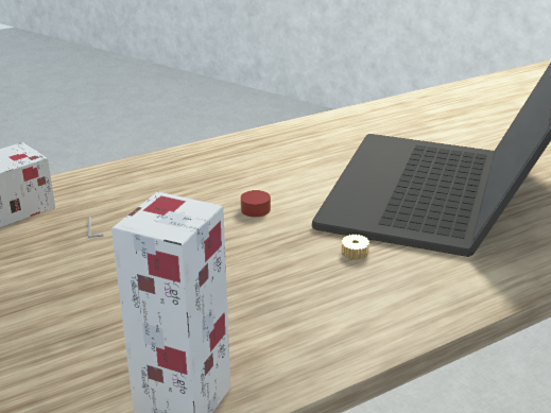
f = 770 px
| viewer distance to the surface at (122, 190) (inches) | 44.0 |
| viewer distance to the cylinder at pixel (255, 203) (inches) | 40.9 |
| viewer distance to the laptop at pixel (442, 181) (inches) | 43.8 |
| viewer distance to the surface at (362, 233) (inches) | 39.0 |
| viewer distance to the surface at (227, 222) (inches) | 40.8 |
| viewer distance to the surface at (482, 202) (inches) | 41.2 |
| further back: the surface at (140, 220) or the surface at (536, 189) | surface at (536, 189) |
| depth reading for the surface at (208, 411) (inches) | 28.2 |
